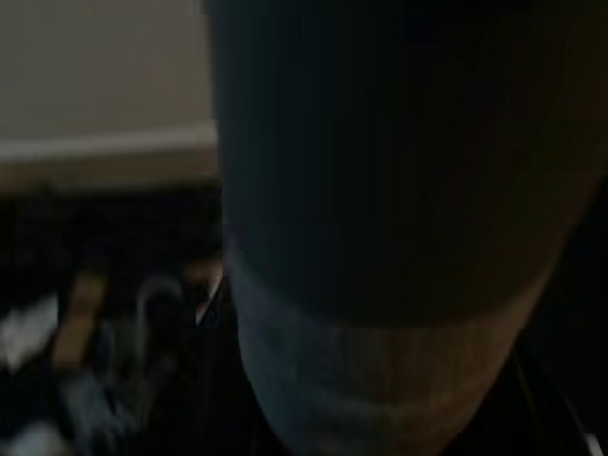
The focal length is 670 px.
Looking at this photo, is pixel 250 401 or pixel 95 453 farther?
pixel 95 453

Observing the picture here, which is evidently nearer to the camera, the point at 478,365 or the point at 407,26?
the point at 407,26

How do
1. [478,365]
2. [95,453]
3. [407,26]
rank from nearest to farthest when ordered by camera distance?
[407,26] → [478,365] → [95,453]

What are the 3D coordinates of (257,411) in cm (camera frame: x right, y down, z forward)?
(-0.5, 1.8, 6.6)

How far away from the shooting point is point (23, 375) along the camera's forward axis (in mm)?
804

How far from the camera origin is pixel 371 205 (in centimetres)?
4.8

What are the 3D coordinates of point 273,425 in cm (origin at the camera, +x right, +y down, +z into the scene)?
(-0.3, 1.9, 6.6)

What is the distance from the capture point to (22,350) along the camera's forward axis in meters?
0.817

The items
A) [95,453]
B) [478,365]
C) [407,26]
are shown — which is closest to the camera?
[407,26]

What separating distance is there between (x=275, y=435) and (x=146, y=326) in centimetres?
76.8

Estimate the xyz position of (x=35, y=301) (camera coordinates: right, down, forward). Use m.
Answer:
(-0.347, 0.094, 0.858)

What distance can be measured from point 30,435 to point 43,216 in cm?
29.3

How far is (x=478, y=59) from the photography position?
0.130 feet

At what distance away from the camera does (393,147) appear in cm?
4.4

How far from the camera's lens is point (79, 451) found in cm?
73.7

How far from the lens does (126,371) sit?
2.538 ft

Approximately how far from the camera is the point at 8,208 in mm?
952

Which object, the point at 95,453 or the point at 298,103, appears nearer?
the point at 298,103

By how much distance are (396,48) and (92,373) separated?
2.660 ft

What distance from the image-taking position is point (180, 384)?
74 mm

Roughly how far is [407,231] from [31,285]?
0.905 metres
